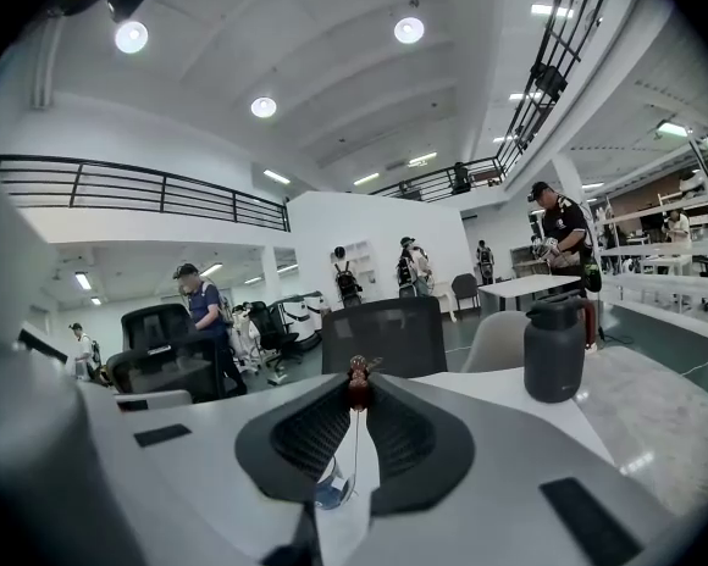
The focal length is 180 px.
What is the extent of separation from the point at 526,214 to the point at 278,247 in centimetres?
638.2

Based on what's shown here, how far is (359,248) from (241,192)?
2.976m

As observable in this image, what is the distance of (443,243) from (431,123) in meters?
4.217

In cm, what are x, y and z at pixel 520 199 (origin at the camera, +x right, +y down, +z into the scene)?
(424.0, -218.0, 350.4)

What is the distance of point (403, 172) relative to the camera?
5.941 m

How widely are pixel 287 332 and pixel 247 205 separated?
2.971 m

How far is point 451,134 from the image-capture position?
458.0cm

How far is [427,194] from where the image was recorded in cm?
428.6

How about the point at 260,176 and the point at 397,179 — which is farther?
the point at 397,179

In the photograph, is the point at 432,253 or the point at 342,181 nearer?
the point at 432,253

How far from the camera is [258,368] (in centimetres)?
271.6

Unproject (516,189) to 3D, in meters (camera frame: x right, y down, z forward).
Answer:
(3.574, -2.098, 3.008)

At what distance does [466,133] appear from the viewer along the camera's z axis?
4.085 m

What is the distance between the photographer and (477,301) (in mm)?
3092

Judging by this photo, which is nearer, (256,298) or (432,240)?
(432,240)

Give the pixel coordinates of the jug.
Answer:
(556, 349)

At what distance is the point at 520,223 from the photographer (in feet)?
12.178

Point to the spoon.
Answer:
[359,372]

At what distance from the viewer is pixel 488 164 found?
3.636 metres
